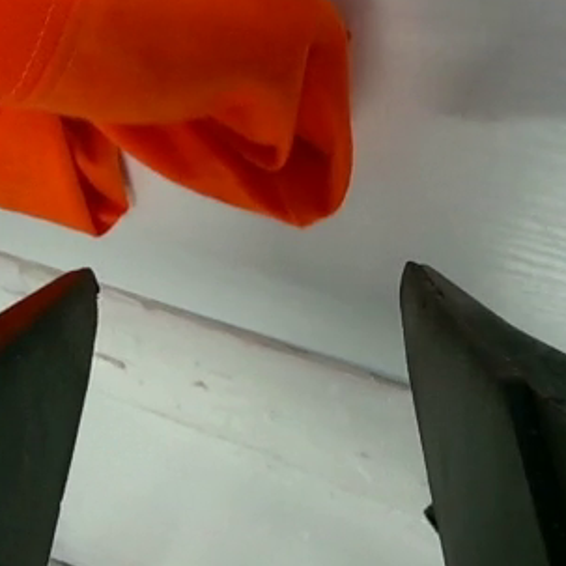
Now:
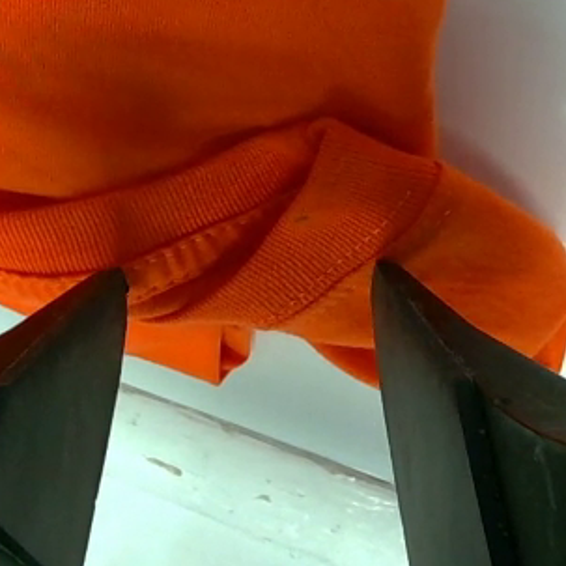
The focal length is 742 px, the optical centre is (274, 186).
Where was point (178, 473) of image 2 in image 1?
[121, 366]
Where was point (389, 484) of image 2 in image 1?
[303, 352]
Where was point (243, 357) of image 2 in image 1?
[121, 205]
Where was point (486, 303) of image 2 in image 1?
[214, 27]
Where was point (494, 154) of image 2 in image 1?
out of view
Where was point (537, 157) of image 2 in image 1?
out of view
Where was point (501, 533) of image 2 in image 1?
on the gripper
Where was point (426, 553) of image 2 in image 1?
on the gripper
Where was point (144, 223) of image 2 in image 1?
out of view
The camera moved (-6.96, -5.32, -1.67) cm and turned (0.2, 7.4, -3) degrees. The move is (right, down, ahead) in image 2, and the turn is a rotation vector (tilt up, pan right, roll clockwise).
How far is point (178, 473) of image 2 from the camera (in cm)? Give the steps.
Match in image 1: (121, 366)
Lens distortion: small
Without the rotation = (121, 366) rotated by (-0.2, -7.4, 3) degrees = (8, 364)
Shift in x = 8 - 178 = -170 px
Pixels from centre = 8 - 274 = -266 px
Depth = (focal length · move right - pixels from centre · move ahead) / shift = (742 · (-6.96) - (-266) · (-1.67)) / (-170) = (-5164.32 - 444.22) / (-170) = -5608.54 / (-170) = 33.0 cm
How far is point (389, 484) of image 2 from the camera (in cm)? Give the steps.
Match in image 1: (303, 352)
Lens distortion: small
Without the rotation = (303, 352) rotated by (-0.2, -7.4, 3) degrees = (198, 354)
Shift in x = 198 - 389 = -191 px
Pixels from centre = 198 - 274 = -76 px
Depth = (focal length · move right - pixels from centre · move ahead) / shift = (742 · (-6.96) - (-76) · (-1.67)) / (-191) = (-5164.32 - 126.92) / (-191) = -5291.24 / (-191) = 27.7 cm
